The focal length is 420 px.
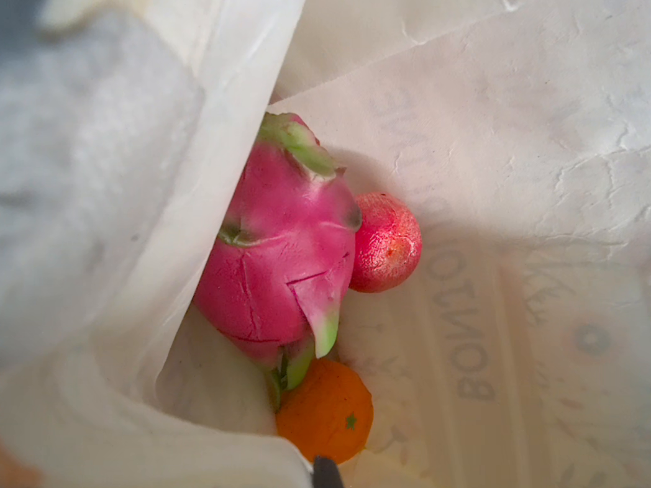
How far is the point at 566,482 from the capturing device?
0.930ft

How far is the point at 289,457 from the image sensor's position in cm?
6.6

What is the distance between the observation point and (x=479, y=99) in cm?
23.4

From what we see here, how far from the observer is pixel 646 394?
0.876 ft

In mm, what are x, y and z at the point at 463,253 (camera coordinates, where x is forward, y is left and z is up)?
(283, -91, -6)

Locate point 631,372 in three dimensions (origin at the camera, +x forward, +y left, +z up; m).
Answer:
(0.268, -0.189, -0.073)

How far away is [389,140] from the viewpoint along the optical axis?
0.840ft

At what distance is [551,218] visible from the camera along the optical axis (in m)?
0.257

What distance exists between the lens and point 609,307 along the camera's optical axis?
0.266m

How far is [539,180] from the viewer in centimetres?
25.0

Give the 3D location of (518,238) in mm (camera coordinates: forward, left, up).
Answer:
(269, -122, 4)

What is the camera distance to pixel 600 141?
0.744 feet

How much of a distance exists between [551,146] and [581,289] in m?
0.090
